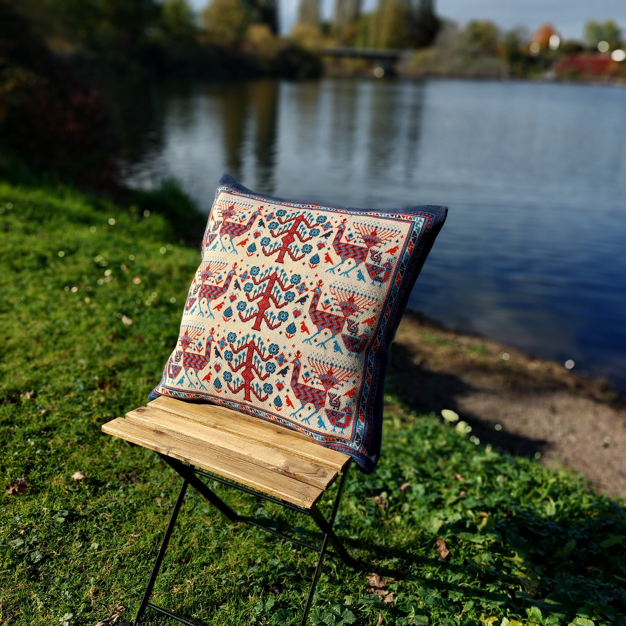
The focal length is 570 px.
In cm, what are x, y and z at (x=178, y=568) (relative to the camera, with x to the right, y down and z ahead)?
(-62, 119, 266)

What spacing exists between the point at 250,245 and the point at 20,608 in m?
1.77

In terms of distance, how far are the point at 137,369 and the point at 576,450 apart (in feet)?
12.3

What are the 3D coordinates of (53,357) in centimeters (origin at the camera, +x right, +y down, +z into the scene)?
(-188, 32, 414)

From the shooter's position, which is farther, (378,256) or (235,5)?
(235,5)

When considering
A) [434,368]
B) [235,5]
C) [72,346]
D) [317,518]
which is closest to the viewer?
[317,518]

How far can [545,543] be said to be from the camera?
298 centimetres

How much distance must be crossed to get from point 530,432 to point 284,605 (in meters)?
3.48

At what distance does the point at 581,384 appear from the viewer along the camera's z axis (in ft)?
22.3

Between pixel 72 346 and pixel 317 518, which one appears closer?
pixel 317 518

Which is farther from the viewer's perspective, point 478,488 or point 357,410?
point 478,488

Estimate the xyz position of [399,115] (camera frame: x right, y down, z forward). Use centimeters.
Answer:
(518, -1184, 3422)

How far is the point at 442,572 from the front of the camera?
2.76m

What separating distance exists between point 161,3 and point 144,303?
58820 millimetres

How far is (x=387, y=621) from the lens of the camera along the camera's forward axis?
97.0 inches

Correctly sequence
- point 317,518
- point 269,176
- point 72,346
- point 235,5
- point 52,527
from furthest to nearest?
point 235,5 → point 269,176 → point 72,346 → point 52,527 → point 317,518

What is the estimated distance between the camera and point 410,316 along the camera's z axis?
27.0 feet

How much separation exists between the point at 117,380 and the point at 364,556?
83.6 inches

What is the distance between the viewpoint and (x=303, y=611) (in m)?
2.48

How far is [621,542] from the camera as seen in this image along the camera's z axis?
2957 millimetres

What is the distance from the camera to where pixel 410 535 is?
2988 mm

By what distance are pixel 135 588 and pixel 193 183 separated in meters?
12.7

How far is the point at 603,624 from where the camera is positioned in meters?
2.35
